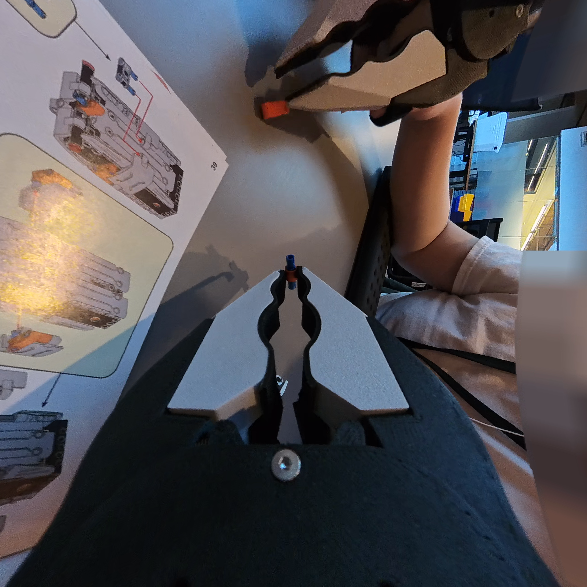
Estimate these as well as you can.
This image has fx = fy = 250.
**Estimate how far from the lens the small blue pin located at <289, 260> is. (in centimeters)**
approximately 13.6 cm

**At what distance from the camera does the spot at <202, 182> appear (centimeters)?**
approximately 13.0 cm

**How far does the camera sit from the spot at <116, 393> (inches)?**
approximately 4.0 in

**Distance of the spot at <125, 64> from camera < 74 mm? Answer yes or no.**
no

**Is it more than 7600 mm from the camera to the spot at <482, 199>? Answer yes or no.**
no

